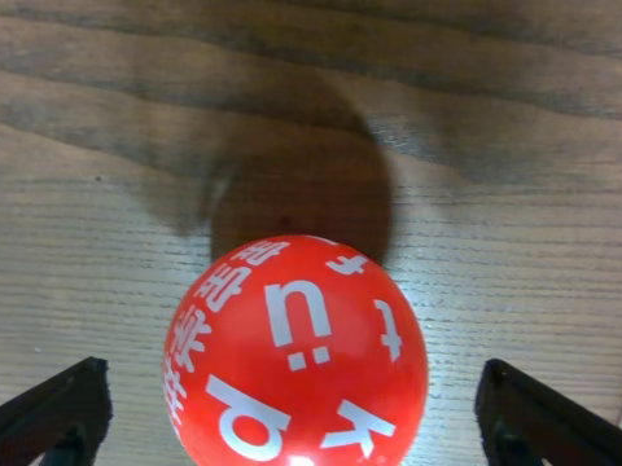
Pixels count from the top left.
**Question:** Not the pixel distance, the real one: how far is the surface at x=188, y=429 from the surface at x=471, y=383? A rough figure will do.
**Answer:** about 11 cm

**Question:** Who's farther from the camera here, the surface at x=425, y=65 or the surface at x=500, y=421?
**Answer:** the surface at x=425, y=65

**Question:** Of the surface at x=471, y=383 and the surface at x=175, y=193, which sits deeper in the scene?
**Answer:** the surface at x=471, y=383

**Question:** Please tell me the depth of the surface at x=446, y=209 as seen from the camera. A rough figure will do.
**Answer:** about 13 cm

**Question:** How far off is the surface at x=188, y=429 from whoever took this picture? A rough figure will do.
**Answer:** about 8 cm

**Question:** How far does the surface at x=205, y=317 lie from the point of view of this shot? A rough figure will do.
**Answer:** about 8 cm

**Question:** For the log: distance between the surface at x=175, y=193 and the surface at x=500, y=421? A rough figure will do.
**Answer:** about 10 cm

